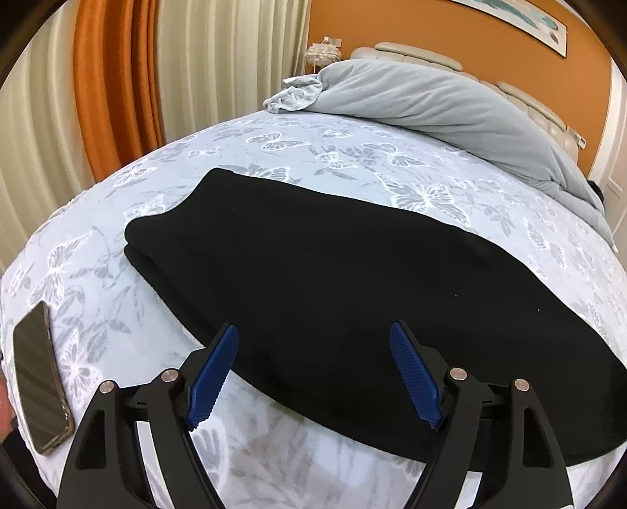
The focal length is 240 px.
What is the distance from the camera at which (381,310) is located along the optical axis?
0.566 feet

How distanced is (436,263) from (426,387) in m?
0.158

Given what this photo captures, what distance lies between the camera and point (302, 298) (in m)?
0.175

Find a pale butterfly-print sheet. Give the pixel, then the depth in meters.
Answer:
[314,157], 0.398 meters

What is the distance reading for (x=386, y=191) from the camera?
333 millimetres

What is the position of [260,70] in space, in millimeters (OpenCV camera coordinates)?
(-374, -1335, 1255)

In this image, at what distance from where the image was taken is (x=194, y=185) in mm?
303

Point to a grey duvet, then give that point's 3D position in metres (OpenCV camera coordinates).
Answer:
(451,102), at (0.423, -0.501, 0.542)

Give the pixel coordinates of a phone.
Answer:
(39, 376)

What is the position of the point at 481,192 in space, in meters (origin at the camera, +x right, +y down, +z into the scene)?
(0.348, -0.150, 0.406)

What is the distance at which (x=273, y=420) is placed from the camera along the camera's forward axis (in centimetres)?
12.4

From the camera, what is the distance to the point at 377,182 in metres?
0.352

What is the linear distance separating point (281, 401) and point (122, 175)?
47.8cm

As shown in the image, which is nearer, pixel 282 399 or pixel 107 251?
pixel 282 399

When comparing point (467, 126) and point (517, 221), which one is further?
point (467, 126)

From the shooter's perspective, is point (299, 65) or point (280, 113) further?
point (299, 65)

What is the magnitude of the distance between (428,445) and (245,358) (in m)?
0.136

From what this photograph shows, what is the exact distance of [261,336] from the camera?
0.514ft

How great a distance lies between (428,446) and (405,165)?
1.495ft

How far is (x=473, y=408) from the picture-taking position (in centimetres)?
5.3
